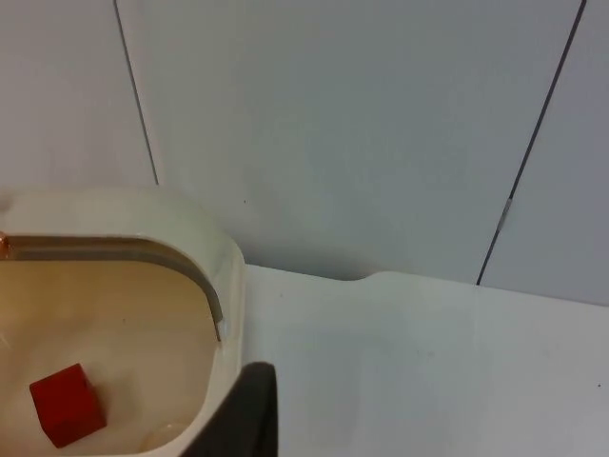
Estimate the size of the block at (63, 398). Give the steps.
Actual size ≈ 6.8 cm
Endpoints: (52, 374), (82, 438)
Apparent size = √((82 − 52)² + (438 − 374)²) = 71 px
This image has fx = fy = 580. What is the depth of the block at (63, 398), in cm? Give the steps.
Distance = focal length × actual size ÷ apparent size = 580 × 6.8 ÷ 71 = 55.5 cm
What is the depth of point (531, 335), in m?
0.677
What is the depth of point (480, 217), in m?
0.641
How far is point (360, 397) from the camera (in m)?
0.612
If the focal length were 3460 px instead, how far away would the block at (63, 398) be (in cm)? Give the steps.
Distance = focal length × actual size ÷ apparent size = 3460 × 6.8 ÷ 71 = 331.4 cm
